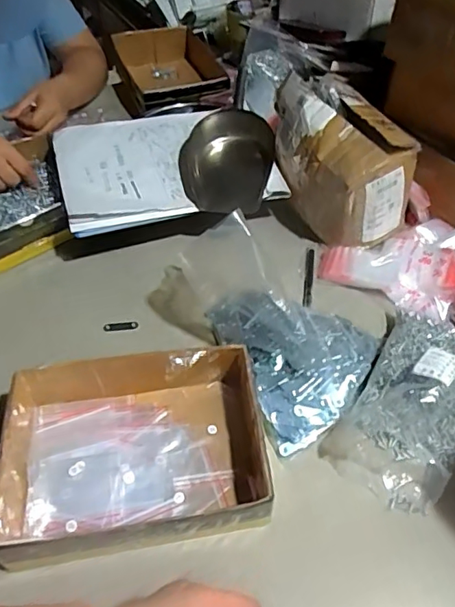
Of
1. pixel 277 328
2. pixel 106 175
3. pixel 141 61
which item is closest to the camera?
pixel 277 328

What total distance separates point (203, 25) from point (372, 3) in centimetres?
52.1

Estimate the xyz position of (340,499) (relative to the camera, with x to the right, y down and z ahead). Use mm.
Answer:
(123, 209, 573)

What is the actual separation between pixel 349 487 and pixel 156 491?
0.674ft

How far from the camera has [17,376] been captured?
57.6cm

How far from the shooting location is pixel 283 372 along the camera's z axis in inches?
24.50

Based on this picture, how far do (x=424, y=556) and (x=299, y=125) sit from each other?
0.55 meters

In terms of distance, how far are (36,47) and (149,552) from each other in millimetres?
794

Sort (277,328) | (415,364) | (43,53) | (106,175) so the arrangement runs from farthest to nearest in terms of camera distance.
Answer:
1. (43,53)
2. (106,175)
3. (277,328)
4. (415,364)

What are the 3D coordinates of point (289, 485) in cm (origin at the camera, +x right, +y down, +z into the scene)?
(6.8, 19.5, 57.8)

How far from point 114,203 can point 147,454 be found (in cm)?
33.1

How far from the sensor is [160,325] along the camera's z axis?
0.71 meters

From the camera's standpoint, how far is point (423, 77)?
701 millimetres

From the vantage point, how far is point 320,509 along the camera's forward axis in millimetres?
568

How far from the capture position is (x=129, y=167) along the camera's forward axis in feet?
2.52

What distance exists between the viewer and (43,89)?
831 mm

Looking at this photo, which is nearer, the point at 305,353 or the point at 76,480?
the point at 76,480

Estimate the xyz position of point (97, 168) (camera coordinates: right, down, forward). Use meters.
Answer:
(-0.186, -0.195, 0.760)

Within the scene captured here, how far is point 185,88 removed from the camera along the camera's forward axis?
0.93 metres

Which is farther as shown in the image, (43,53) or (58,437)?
(43,53)

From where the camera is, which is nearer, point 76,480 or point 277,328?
point 76,480

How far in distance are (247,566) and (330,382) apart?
20.6 centimetres

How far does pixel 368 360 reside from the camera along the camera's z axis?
645 millimetres
